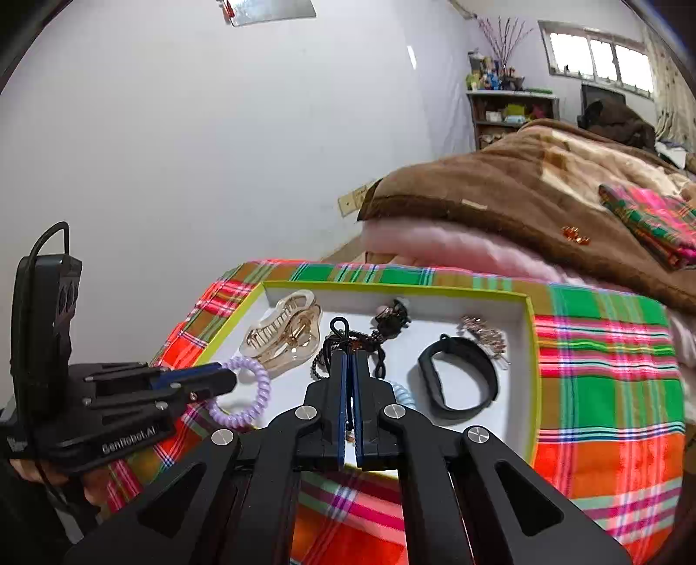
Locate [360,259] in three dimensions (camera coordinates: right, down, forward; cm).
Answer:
(7.4, -16.0, 131.0)

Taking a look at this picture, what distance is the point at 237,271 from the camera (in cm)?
40.2

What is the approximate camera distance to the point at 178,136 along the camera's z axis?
24.42 inches

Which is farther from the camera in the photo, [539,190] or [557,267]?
[539,190]

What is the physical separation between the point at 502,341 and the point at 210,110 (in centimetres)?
97.4

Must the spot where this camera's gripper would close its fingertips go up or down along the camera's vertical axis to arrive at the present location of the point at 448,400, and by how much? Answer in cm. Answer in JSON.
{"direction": "down", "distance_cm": 4.1}

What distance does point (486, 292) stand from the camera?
0.649 feet

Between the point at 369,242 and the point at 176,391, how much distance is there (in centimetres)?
41.8

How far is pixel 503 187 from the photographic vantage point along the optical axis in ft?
1.209

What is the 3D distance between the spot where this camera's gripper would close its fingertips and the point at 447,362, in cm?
10.4

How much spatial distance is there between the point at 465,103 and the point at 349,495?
2.272 m

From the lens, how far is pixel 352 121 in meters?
1.021

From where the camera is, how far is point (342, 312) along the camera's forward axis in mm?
274

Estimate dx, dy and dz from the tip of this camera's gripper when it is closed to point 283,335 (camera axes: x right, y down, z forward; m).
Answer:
(-0.053, 0.000, 0.090)

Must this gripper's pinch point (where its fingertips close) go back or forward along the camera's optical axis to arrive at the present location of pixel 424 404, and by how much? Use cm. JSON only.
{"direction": "forward", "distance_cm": 4.4}

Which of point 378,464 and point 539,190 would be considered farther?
point 539,190

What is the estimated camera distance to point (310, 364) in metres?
0.232

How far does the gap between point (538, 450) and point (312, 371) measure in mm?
192

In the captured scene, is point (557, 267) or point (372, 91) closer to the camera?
point (557, 267)

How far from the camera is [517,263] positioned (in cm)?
30.2

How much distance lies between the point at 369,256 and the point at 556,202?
38.8 cm

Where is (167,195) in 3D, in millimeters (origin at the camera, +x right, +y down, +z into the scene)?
(-567, -307, 677)

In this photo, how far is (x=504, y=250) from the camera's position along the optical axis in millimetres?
313

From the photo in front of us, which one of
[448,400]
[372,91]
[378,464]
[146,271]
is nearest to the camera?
[378,464]

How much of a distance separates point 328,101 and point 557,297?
1106 mm

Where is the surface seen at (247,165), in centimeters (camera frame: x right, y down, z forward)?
(-34.5, -44.5, 82.1)

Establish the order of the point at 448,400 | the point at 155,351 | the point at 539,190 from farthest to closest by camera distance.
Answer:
the point at 155,351 > the point at 539,190 > the point at 448,400
